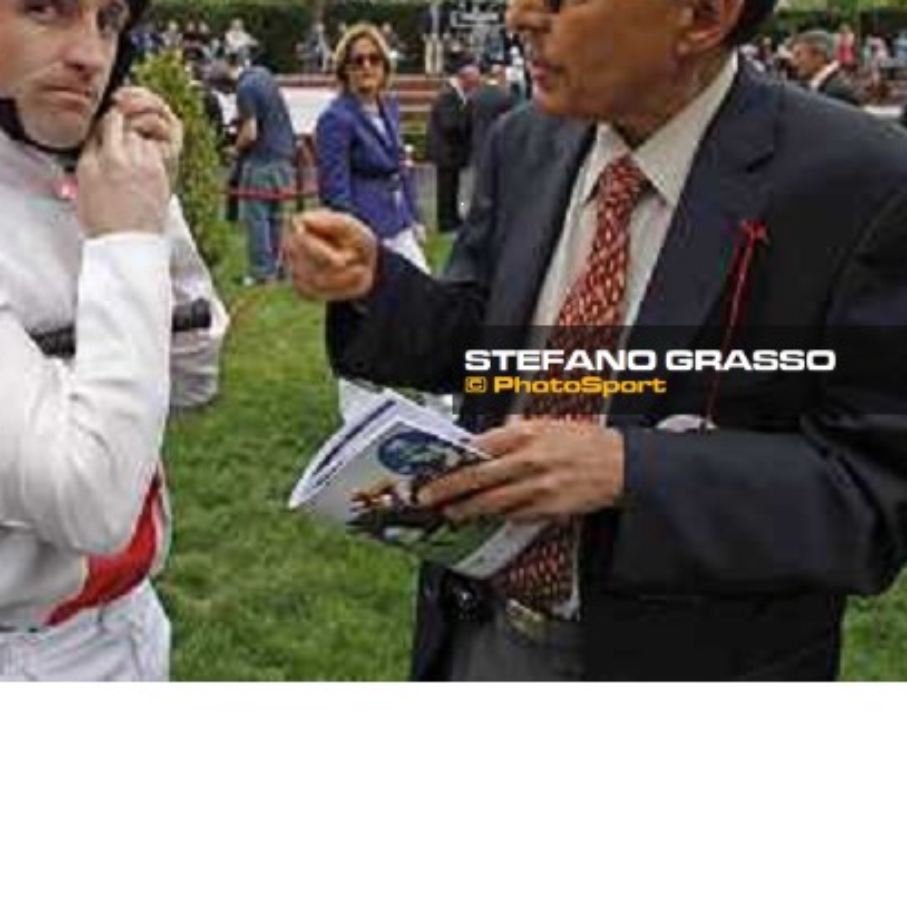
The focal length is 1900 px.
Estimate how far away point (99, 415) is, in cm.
178.7
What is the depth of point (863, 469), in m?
1.865
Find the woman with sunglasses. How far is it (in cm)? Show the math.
Position in the image: (368, 159)
Edge pixels: (359, 25), (368, 400)
Size in pixels = sqrt((368 - 359)^2 + (400 - 25)^2) = 375 px
True size ≈ 92.4 cm
Distance from the camera = focal length * true size / size in pixels = 1900 * 92.4 / 375 = 468.2 cm
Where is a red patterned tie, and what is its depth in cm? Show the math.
Position in the image: (578, 333)
Edge pixels: (533, 609), (627, 154)
Size in pixels = sqrt((627 - 533)^2 + (609 - 154)^2) = 465 px
True size ≈ 49.7 cm
Distance from the camera = focal length * true size / size in pixels = 1900 * 49.7 / 465 = 203.1 cm
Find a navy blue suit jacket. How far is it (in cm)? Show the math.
Position in the image: (774, 442)
Edge pixels: (743, 67), (747, 674)
Size in pixels = sqrt((747 - 743)^2 + (674 - 67)^2) = 607 px
True size ≈ 60.3 cm
Distance from the camera = focal length * true size / size in pixels = 1900 * 60.3 / 607 = 188.7 cm
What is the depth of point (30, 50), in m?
1.933
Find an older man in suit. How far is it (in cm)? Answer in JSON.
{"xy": [678, 270], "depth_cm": 193.7}
